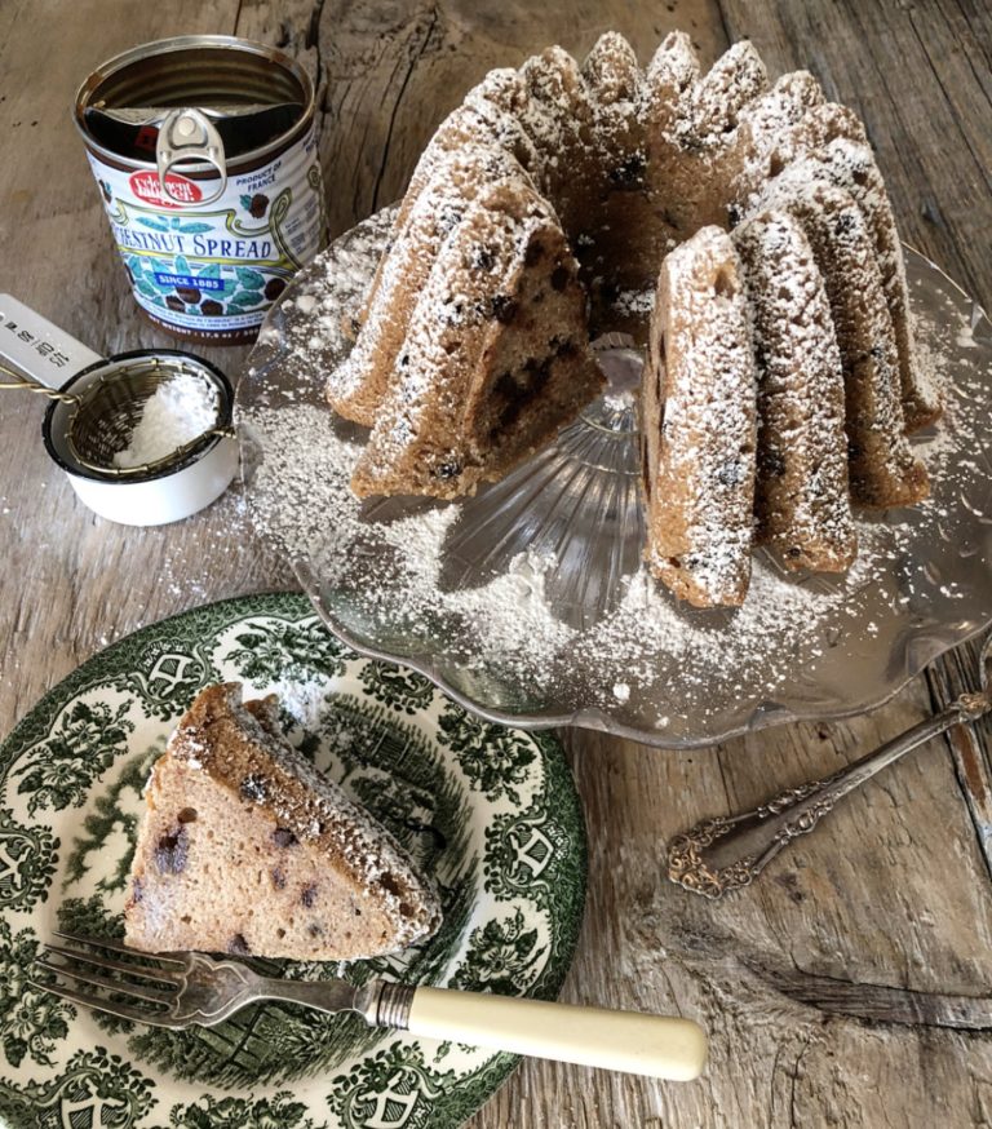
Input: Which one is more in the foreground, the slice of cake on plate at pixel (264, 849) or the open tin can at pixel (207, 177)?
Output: The closer one is the slice of cake on plate.
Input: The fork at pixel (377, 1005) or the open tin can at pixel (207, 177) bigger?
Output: The fork is the bigger object.
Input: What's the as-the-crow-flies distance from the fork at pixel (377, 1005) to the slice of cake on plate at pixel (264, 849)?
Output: That's roughly 64 mm.
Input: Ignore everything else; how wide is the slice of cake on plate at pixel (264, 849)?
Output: Roughly 65 mm.
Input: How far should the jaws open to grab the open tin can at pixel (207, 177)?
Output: 80 mm or so.
